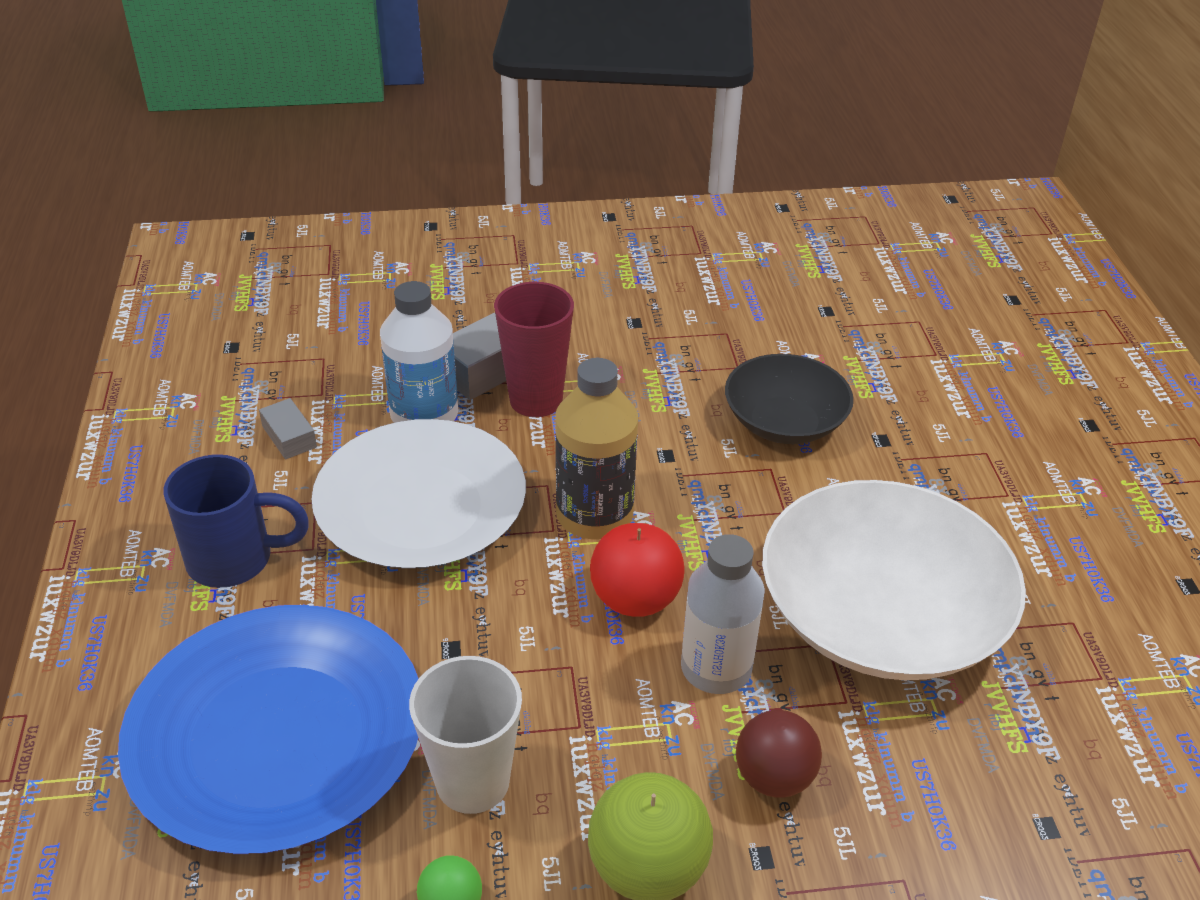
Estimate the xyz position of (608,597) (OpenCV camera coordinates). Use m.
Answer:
(0.006, 0.109, 0.942)

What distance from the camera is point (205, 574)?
38.44 inches

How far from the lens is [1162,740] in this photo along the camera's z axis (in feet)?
2.94

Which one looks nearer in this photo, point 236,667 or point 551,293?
point 236,667

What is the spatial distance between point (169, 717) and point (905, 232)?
2.949 ft

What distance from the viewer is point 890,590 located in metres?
0.99

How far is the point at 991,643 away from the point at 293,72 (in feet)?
7.97

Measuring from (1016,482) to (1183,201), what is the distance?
1.174 ft

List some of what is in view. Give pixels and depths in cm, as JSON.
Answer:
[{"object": "mug", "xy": [229, 531], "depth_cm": 95.0}, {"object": "bowl", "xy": [893, 579], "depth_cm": 99.8}]

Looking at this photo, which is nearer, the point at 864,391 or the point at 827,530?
the point at 827,530

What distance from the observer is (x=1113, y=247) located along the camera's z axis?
1.35m

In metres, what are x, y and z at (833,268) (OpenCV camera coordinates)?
(0.241, -0.188, 1.321)

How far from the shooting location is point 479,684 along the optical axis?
0.84 metres

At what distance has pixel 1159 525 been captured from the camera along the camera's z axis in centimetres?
105.3

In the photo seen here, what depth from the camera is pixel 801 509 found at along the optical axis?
3.266ft

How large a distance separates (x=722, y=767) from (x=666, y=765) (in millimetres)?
38

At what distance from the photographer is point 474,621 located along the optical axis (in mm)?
965

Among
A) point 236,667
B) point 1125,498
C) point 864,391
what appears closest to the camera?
point 236,667
